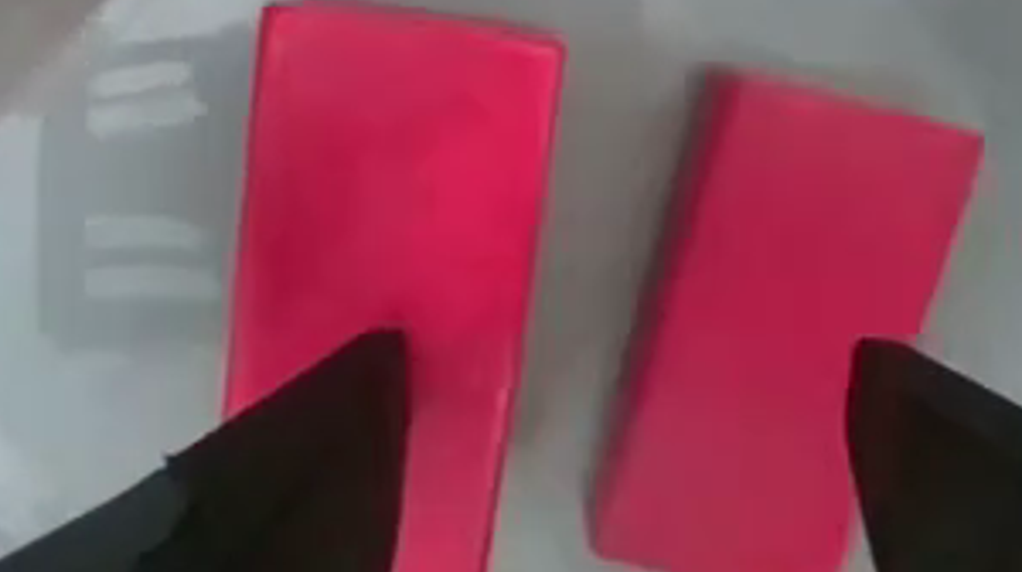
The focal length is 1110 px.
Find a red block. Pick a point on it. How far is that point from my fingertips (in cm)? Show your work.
Where the fingertips would meet: pixel (633, 386), depth ≈ 11.0 cm
Red block: pixel (403, 97), depth ≈ 11.3 cm
Ahead = object depth - fingertip depth = 11.3 - 11.0 = 0.3 cm
Right of the fingertips ≈ -2.3 cm
Down from the fingertips ≈ -2.9 cm
Distance = √(ahead² + right² + down²) = √(0.3² + (-2.3)² + (-2.9)²) = 3.7 cm
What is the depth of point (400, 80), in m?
0.11
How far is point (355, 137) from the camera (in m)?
0.11
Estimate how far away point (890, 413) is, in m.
0.09
